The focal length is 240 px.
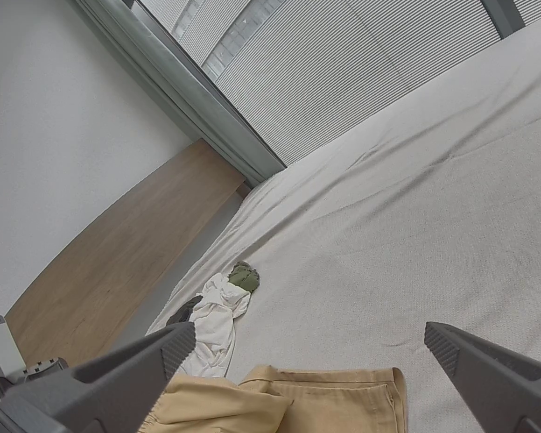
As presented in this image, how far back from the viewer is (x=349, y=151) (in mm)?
780

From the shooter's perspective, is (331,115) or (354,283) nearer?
(354,283)

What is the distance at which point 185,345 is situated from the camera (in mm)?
90

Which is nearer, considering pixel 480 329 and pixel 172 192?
pixel 480 329

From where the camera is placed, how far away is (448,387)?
0.466 feet

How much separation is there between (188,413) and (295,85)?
1.279 metres

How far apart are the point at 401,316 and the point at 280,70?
122.6 cm

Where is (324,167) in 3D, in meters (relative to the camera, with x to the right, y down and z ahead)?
(0.192, -0.176, 0.841)

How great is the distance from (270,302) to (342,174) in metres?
0.387

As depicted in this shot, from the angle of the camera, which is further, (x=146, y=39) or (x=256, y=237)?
(x=146, y=39)

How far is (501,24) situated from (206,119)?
151.6cm

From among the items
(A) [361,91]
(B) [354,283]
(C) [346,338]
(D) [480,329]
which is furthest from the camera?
(A) [361,91]

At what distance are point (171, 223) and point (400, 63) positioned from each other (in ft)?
4.278

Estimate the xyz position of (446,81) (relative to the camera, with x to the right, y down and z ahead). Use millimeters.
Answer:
(575, -455, 605)

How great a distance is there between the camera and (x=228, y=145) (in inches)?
55.28

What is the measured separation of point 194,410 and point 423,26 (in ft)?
4.215

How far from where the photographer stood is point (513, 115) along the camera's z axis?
270 mm

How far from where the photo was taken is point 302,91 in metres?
1.132

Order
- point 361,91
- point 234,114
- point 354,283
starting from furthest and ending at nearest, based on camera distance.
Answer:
1. point 234,114
2. point 361,91
3. point 354,283

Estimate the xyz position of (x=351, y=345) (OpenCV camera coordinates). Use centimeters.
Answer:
(9.1, 15.3, 25.5)

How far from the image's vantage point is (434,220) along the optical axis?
0.286 m

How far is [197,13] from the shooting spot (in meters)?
1.078

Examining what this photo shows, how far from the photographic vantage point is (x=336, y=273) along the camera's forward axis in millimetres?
374
